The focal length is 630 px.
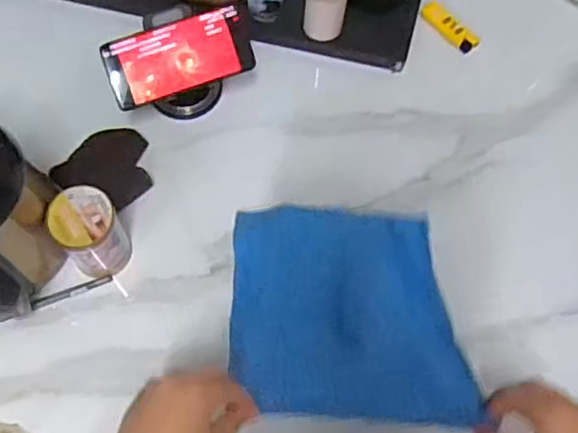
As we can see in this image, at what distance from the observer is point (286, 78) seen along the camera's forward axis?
800mm

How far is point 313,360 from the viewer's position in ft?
1.894

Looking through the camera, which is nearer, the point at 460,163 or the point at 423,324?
the point at 423,324

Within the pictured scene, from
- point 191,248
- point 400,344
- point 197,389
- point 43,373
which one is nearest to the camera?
point 197,389

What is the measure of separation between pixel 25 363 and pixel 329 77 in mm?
496

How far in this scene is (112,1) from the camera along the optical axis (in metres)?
0.841

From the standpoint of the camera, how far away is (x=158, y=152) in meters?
0.746

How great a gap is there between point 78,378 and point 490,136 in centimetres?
54.5

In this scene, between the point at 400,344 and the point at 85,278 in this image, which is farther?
the point at 85,278

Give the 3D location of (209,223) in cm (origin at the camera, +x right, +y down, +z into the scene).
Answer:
(-9.5, 0.9, 73.6)

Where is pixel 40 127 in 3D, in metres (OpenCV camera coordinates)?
(-0.335, -0.120, 0.818)

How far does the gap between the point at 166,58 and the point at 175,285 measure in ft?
0.841

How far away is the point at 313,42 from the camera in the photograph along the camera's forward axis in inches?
31.57

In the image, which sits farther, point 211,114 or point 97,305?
point 211,114

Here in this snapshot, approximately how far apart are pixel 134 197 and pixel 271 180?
6.55 inches

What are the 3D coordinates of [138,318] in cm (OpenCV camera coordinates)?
(-16.9, 11.5, 68.7)

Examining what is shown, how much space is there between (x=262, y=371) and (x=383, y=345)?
118mm

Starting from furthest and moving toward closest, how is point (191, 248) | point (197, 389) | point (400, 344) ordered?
point (191, 248), point (400, 344), point (197, 389)

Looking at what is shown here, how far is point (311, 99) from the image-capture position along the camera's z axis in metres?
0.798

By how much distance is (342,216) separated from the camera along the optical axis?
67.1 cm

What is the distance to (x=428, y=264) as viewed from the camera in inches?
25.42

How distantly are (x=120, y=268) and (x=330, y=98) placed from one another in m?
0.335

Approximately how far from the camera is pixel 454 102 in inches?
31.53
